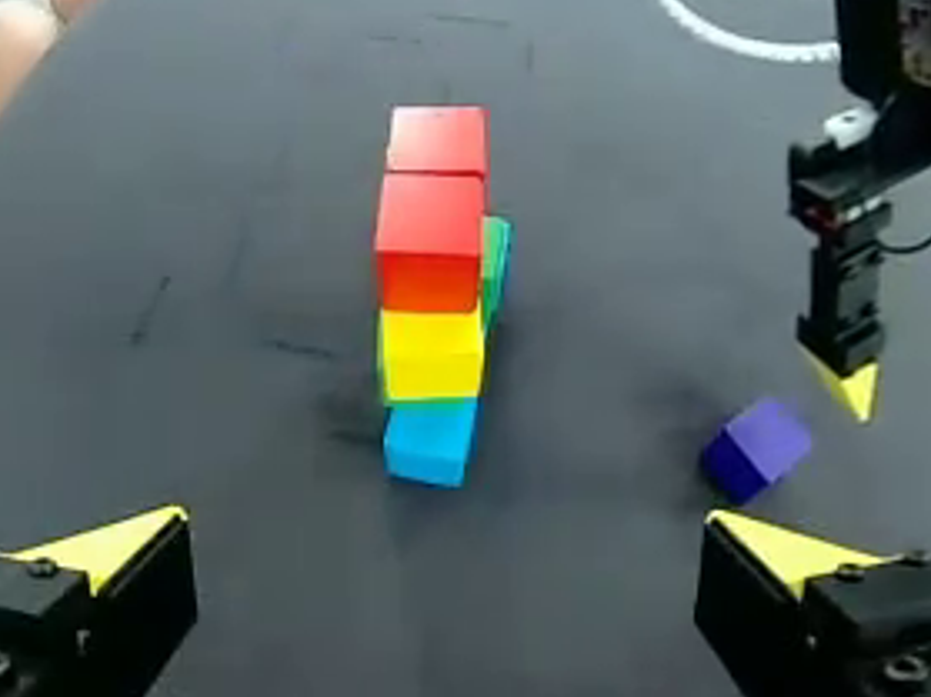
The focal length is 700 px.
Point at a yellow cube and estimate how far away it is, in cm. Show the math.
Pixel: (428, 348)
Endpoints: (382, 356), (482, 356)
Size in pixels = 482 - 382 = 100 px
Actual size: about 3.1 cm
Distance = focal length * actual size / size in pixels = 700 * 3.1 / 100 = 21.7 cm
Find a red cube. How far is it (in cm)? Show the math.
Pixel: (428, 235)
Endpoints: (428, 175), (428, 311)
Size in pixels = 311 - 175 = 136 px
Actual size: about 4.1 cm
Distance = focal length * actual size / size in pixels = 700 * 4.1 / 136 = 21.1 cm
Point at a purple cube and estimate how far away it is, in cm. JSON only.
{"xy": [762, 441], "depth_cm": 25.6}
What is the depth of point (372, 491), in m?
0.273
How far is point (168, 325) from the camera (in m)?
0.315
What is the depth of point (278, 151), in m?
0.385
